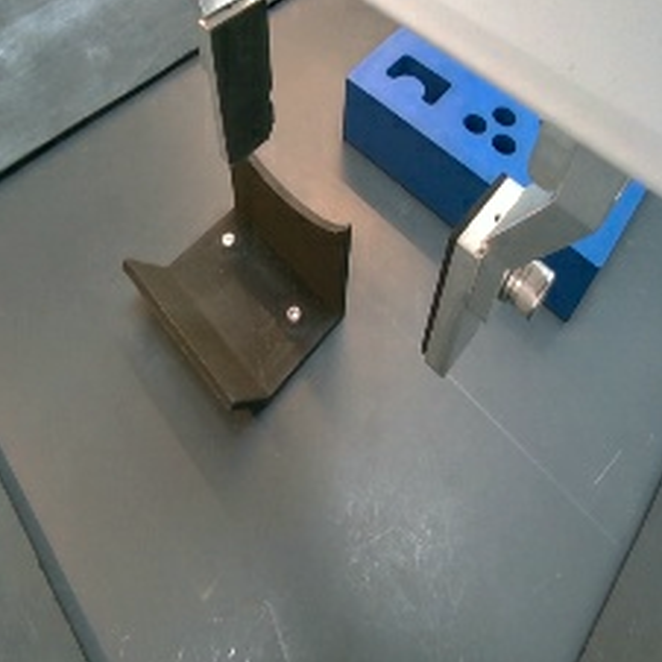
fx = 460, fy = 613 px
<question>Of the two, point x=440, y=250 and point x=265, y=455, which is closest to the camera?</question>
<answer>point x=265, y=455</answer>
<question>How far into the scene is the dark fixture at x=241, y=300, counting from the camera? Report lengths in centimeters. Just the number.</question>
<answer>34.0</answer>
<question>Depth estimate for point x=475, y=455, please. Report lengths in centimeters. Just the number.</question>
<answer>30.4</answer>
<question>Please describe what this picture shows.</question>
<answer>The picture shows a robot gripper's two fingers above a grey surface, with a dark angled holder fastened by two screws and a blue block with cut-out holes nearby.</answer>
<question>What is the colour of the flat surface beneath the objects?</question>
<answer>It is grey.</answer>
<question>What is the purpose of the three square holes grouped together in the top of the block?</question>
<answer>The three grouped holes are round, not square.</answer>
